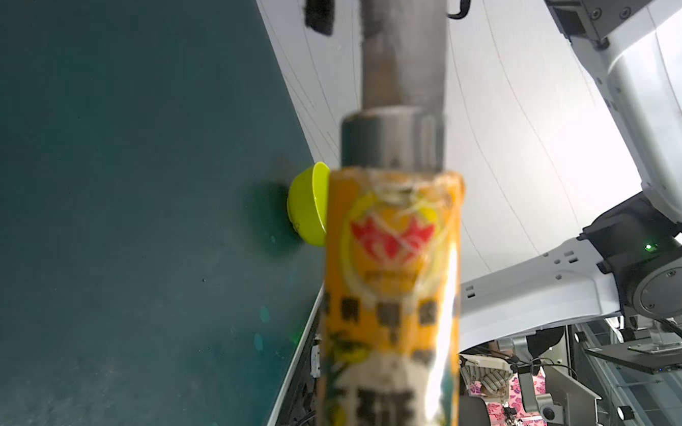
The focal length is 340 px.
Q: farther from camera: the spot at pixel [245, 165] or the spot at pixel [5, 2]?
A: the spot at pixel [245, 165]
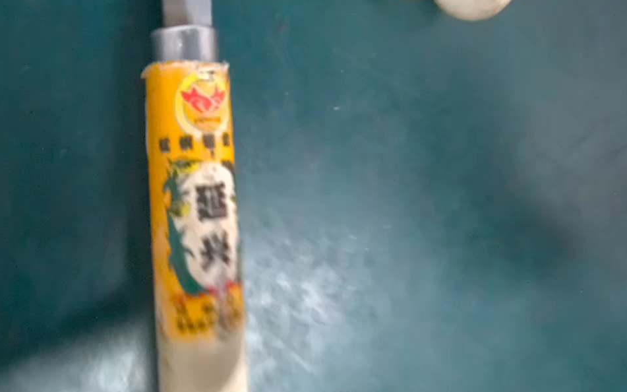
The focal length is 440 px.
Q: farther from camera: the spot at pixel [160, 361] or the spot at pixel [493, 52]?
A: the spot at pixel [493, 52]
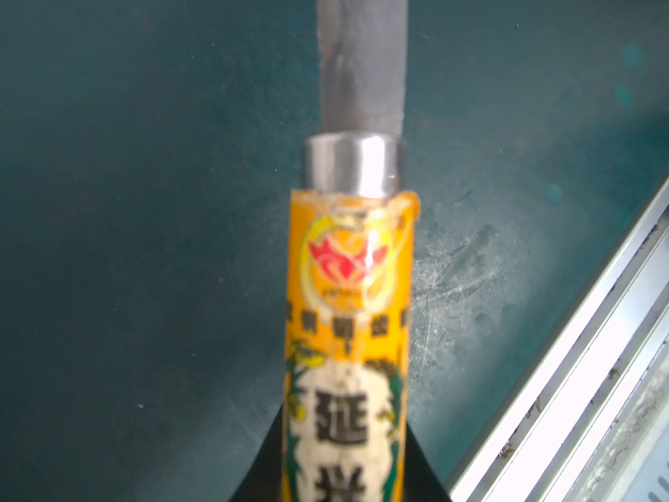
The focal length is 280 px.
Q: farther from camera: the spot at pixel [399, 389] or the spot at pixel [506, 275]?
A: the spot at pixel [506, 275]
